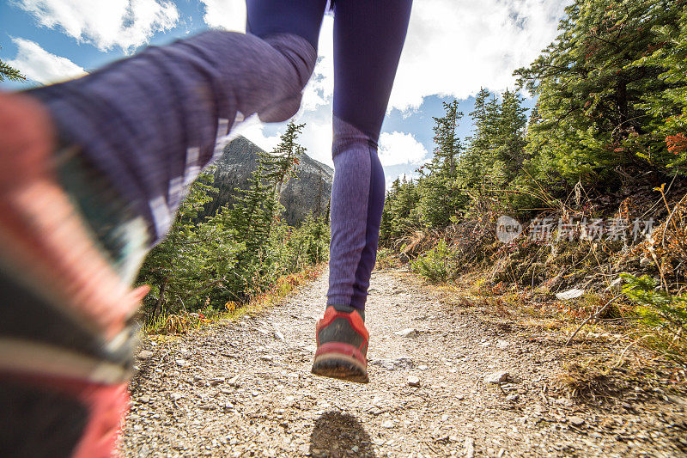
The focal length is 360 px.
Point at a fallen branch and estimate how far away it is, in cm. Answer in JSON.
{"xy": [590, 319], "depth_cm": 107.8}
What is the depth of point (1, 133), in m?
0.382
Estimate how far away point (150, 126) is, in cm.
44.4
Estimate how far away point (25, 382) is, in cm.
39.6
